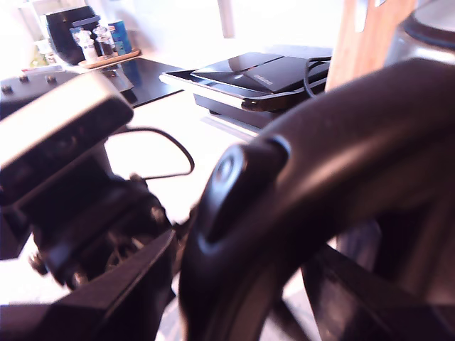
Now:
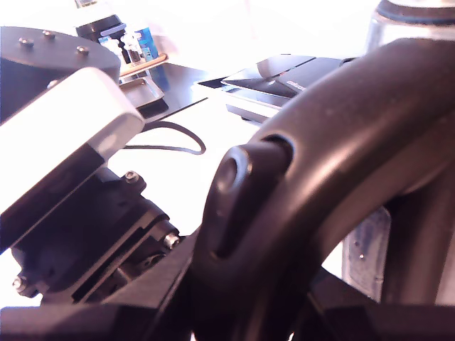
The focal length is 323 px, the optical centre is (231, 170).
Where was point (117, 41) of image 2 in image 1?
[89, 32]
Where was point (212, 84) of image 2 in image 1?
[182, 75]
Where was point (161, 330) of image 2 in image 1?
on the gripper
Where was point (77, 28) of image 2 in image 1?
[47, 16]
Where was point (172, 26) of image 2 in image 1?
[146, 21]
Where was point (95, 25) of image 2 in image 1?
[67, 15]
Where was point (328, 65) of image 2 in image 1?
[295, 63]
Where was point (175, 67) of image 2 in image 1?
[149, 63]
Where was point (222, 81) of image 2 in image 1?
[191, 73]
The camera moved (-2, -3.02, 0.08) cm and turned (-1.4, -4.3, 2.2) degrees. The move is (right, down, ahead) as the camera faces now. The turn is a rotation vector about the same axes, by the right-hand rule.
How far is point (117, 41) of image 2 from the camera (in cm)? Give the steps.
In image 1: (89, 32)
Lens distortion: small
With the camera's turn undone = (89, 32) rotated by (1.4, 4.3, -2.2) degrees = (111, 32)
Parallax in y = 32 − 41 = -9 px, too small to triangulate
Depth ≈ 106.9 cm
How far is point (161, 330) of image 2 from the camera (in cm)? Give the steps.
In image 1: it moves with the camera, so can't triangulate
Depth ≈ 7.8 cm
